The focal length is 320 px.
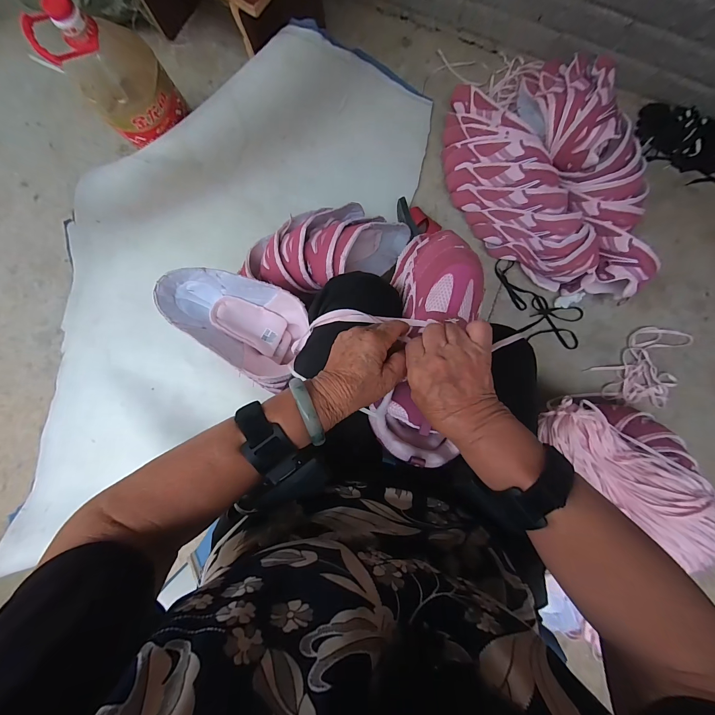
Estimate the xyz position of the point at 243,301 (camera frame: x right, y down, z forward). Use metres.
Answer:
(-0.196, -0.096, 0.547)

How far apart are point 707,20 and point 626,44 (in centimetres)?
12.4

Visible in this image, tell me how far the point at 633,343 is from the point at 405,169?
72.7 centimetres

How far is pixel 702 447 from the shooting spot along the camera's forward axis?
2.683 feet

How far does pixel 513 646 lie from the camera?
20.3 centimetres

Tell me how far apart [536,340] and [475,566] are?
0.660 m

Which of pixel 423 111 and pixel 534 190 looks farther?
pixel 423 111

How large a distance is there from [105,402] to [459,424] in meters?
0.911

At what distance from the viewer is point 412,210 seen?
73.2cm

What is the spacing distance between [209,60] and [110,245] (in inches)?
21.70

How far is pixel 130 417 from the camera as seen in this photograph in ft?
2.621

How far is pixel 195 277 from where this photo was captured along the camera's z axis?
0.498 meters

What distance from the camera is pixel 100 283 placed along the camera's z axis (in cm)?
80.7

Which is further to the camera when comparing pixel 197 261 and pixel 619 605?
pixel 197 261

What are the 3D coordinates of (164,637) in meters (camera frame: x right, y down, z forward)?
(-0.100, 0.145, 0.164)

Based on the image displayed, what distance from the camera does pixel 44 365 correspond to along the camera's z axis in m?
0.826

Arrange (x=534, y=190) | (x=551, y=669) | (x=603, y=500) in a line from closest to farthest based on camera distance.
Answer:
(x=551, y=669) < (x=603, y=500) < (x=534, y=190)

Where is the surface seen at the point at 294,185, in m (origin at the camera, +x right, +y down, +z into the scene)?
(-0.164, -0.449, 0.829)

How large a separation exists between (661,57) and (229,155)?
3.181 feet

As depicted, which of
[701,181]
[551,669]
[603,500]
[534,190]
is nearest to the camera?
[551,669]

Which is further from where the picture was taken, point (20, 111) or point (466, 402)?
point (20, 111)

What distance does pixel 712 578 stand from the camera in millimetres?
795

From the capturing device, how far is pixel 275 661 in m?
0.164
